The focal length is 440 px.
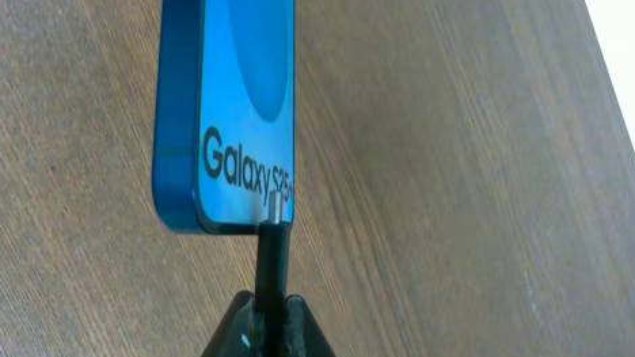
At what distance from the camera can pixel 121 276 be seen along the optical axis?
9.66 inches

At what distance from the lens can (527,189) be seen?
1.451ft

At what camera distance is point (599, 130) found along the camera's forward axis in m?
0.517

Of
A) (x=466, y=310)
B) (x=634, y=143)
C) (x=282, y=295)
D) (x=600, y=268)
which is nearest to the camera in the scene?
(x=282, y=295)

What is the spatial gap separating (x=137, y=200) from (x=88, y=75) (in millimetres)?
78

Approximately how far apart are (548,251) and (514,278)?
57 mm

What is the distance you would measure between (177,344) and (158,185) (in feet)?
0.740

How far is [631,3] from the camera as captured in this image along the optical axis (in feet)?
1.627

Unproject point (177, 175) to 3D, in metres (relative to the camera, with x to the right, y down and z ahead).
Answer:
(-0.022, 0.000, 0.066)

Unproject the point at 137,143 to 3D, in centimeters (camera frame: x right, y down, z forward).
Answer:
(-10.7, -2.1, 25.3)

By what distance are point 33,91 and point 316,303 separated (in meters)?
0.222

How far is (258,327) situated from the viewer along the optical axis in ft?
0.249

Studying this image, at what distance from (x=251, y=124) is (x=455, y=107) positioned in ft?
1.104

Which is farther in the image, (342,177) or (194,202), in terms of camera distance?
(342,177)

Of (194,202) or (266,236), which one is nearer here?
(194,202)

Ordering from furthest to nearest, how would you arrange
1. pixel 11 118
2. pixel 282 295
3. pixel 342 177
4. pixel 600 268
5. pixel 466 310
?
pixel 600 268
pixel 466 310
pixel 342 177
pixel 11 118
pixel 282 295

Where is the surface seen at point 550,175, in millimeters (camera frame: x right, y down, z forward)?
(232, -3, 463)

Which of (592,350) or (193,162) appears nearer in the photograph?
(193,162)

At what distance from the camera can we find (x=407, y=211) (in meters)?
0.361

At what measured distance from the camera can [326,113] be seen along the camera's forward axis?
1.069 ft

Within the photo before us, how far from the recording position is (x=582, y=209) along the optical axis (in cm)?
48.8

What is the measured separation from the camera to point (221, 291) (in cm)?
27.6

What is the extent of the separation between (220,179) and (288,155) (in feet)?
0.181
